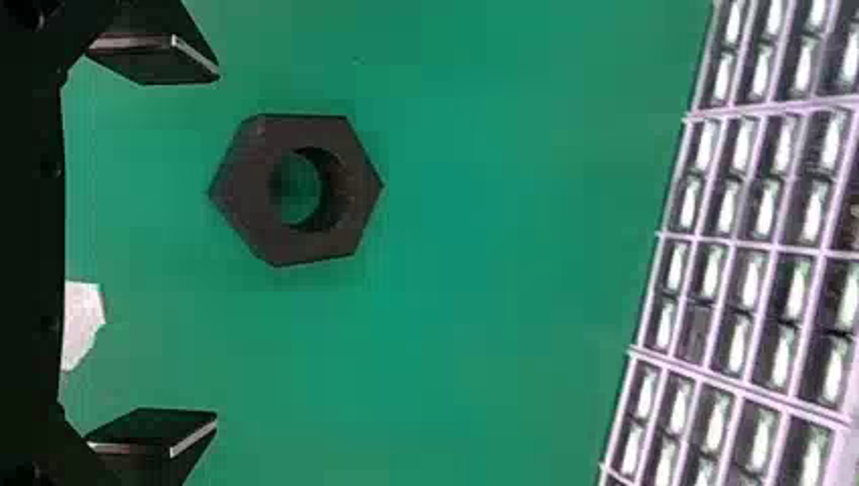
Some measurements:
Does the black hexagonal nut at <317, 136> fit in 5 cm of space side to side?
no
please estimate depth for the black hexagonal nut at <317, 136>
0.254 m
